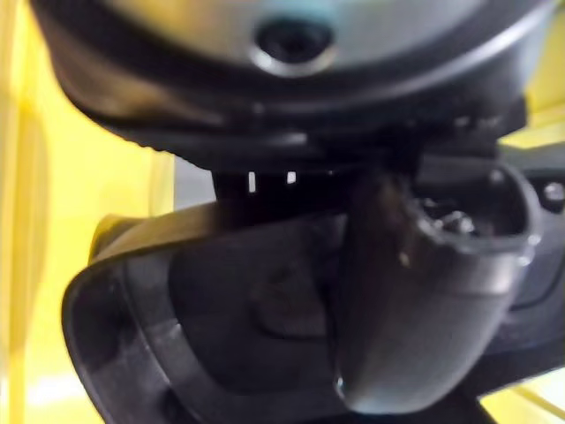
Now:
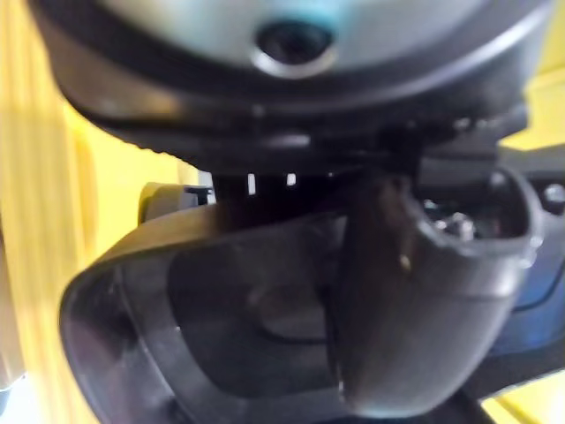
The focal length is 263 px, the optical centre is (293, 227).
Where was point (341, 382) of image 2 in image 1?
on the gripper
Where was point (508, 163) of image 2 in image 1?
on the gripper
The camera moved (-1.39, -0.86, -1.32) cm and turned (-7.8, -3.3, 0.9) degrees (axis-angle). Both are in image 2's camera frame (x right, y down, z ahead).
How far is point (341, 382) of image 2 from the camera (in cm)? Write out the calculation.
Same point in image 1: it moves with the camera, so can't triangulate
Estimated depth ≈ 7.5 cm
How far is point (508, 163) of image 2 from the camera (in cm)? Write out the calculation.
Same point in image 1: it moves with the camera, so can't triangulate
Estimated depth ≈ 7.9 cm
